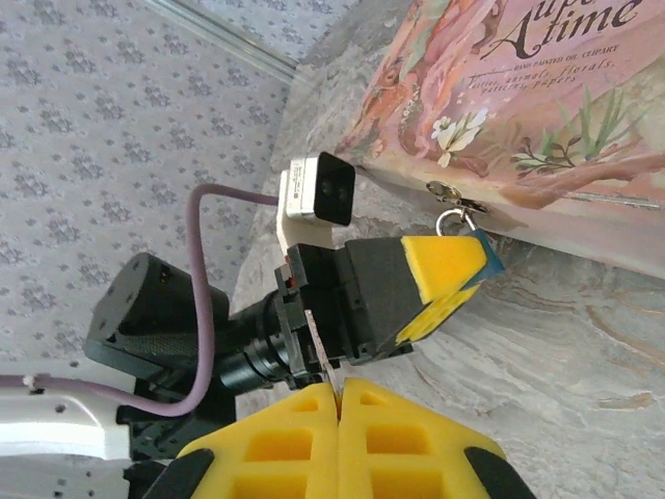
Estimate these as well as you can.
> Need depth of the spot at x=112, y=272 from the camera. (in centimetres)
71.5 cm.
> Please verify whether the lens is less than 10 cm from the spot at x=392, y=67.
No.
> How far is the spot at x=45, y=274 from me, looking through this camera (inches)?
26.1 in.
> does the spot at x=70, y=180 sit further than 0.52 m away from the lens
Yes.
